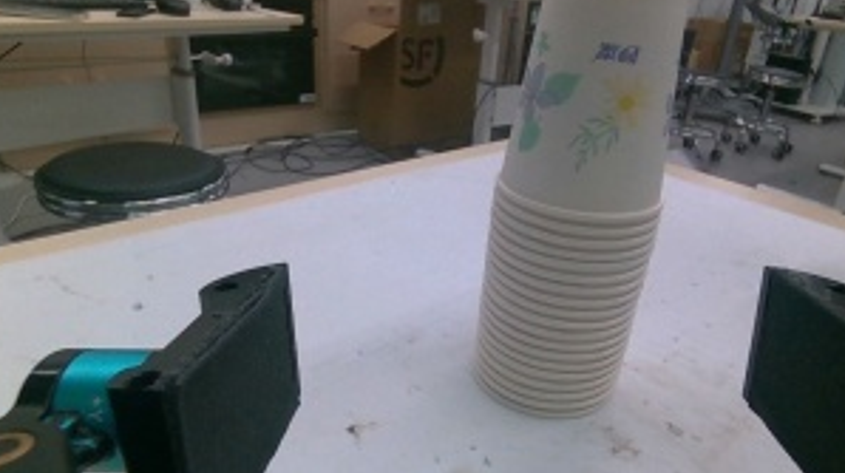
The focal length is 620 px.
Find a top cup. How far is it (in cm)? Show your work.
Location: (585, 151)
Edge pixels: (524, 86), (670, 108)
Size in the image = sqrt((670 - 524)**2 + (108 - 86)**2) = 148 px
Real size ~ 5.5 cm
Distance from the camera = focal length * real size / size in the image = 620 * 5.5 / 148 = 23.0 cm
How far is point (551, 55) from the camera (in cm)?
22.5
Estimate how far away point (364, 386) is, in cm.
28.9
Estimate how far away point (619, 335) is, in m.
0.274
